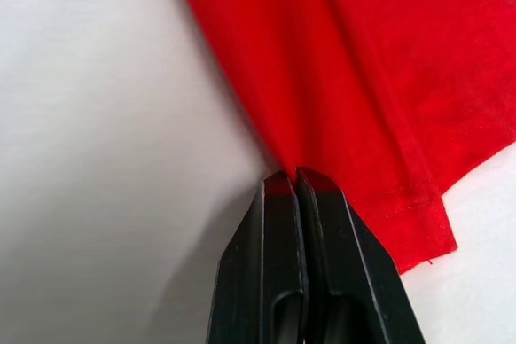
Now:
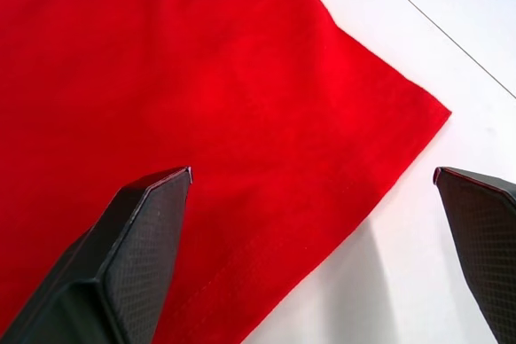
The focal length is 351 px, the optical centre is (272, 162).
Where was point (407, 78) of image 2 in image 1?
out of view
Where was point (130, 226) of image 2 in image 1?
on the gripper
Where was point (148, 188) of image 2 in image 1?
on the gripper
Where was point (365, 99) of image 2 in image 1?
out of view
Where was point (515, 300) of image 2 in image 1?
on the gripper
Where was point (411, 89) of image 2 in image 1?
out of view
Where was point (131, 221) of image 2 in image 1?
on the gripper
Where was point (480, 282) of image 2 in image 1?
on the gripper
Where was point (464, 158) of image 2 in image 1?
out of view
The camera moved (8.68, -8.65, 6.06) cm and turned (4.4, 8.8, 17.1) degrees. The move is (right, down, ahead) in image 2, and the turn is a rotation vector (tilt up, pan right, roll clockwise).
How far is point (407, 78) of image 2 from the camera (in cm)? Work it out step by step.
In image 1: out of view, so can't triangulate
Depth: about 17.7 cm
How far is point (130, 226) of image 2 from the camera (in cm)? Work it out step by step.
In image 1: it moves with the camera, so can't triangulate
Depth: about 6.2 cm
